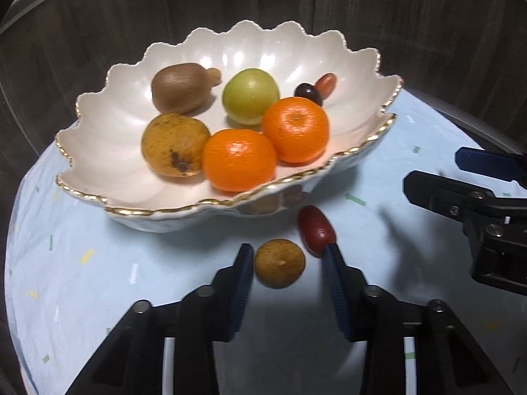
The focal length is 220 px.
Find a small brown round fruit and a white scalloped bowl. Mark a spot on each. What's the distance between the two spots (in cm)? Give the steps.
Small brown round fruit: pixel (280, 261), depth: about 10.5 cm
White scalloped bowl: pixel (108, 174), depth: about 12.4 cm
Difference across the image: about 13.5 cm
Depth difference = 12.4 - 10.5 = 1.9 cm
Total distance = sqrt(difference across the image^2 + depth difference^2) = sqrt(13.5^2 + 1.9^2) = 13.6 cm
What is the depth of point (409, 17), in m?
0.253
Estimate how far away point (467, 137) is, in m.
0.193
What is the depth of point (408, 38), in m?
0.286
